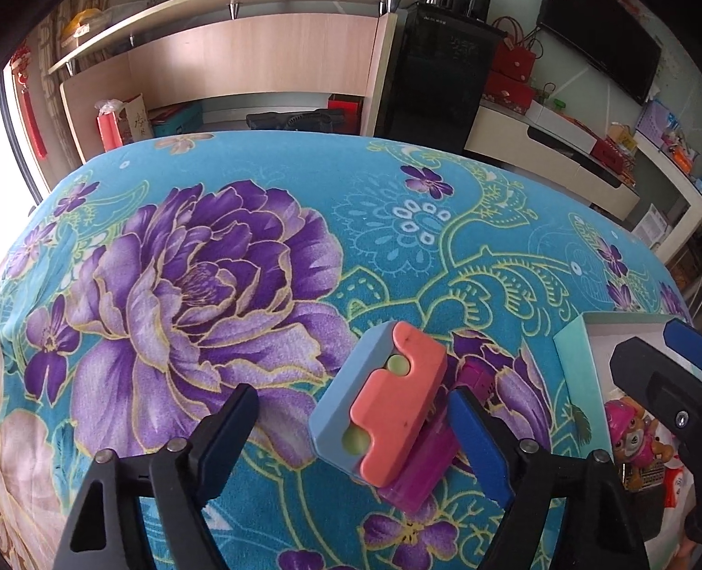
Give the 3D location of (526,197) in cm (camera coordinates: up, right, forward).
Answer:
(9.6, 18.2, 24.4)

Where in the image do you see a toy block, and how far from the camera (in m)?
(382,409), 0.101 m

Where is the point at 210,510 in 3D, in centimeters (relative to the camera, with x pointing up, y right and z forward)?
(-9.2, -5.9, 7.8)

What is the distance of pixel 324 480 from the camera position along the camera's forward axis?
0.096 meters

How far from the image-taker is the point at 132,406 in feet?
0.320

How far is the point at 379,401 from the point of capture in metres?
0.103

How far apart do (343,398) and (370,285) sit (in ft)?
0.229

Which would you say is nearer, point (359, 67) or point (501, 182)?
point (501, 182)

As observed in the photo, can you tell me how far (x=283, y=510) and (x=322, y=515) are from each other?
0.016 meters

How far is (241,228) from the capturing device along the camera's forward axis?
0.173 metres

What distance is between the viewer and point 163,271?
0.481 ft

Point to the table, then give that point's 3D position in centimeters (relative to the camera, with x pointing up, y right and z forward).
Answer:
(263, 179), at (8.5, -6.9, 20.6)

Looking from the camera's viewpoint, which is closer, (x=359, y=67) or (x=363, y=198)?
(x=363, y=198)

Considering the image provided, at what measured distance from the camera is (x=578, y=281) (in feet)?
0.620

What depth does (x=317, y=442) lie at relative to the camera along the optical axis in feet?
0.297

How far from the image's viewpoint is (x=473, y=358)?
141 millimetres

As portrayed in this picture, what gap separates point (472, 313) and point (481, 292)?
19 mm

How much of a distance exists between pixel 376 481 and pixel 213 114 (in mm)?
1727
